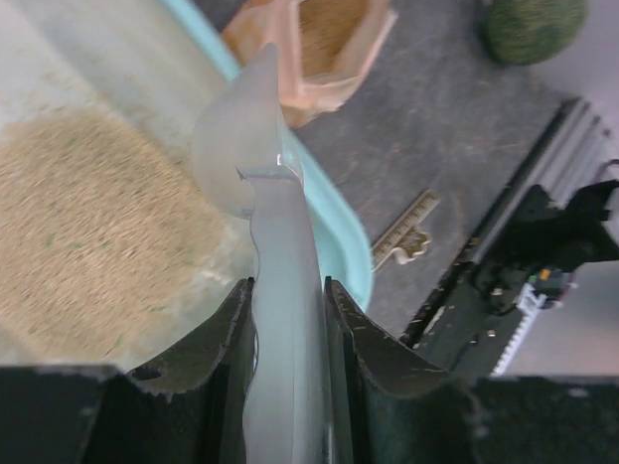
depth at the point at <567, 25> (centimeters) = 54.9
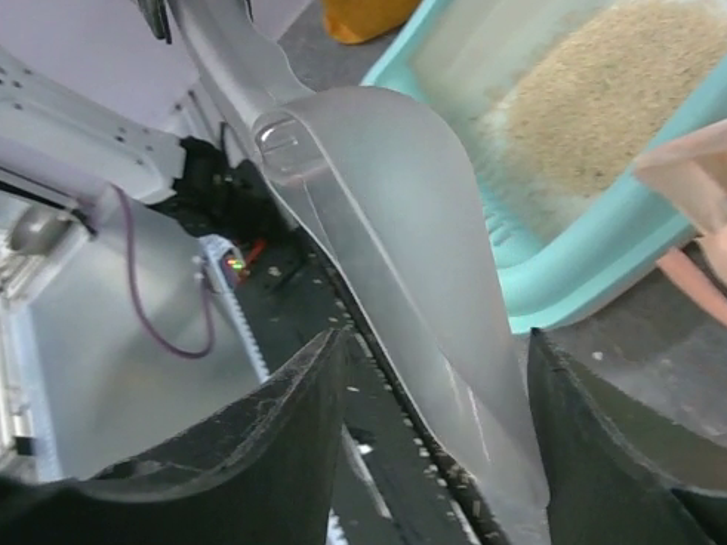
depth at the point at <674, 131> (centimeters) = 37.2
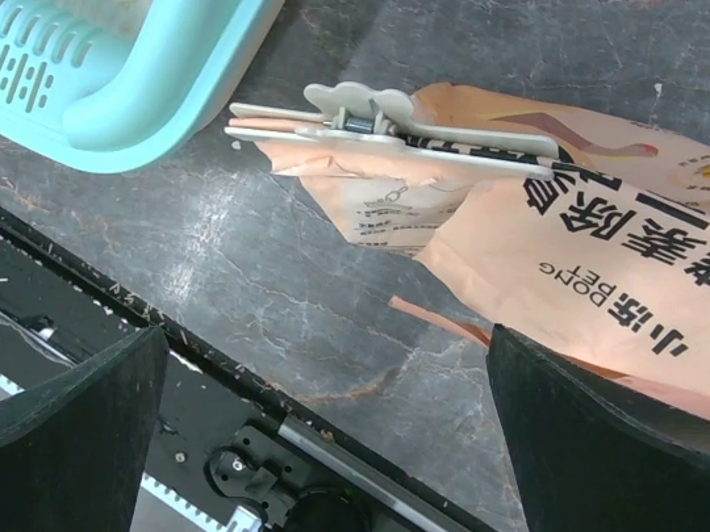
depth at the point at <497, 466> (centimeters) = 43.0
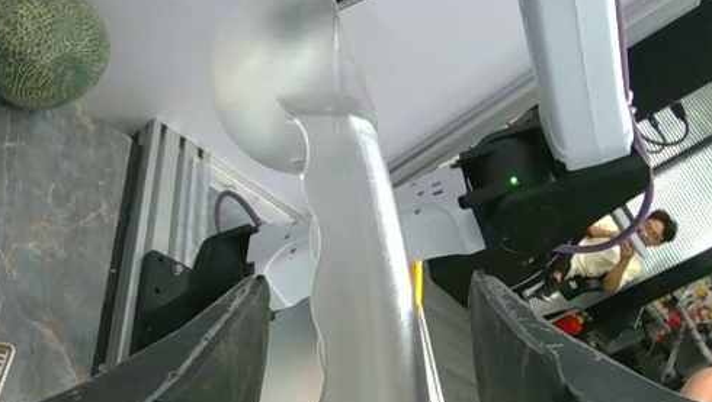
depth at the point at <484, 224> (centimeters) = 47.4
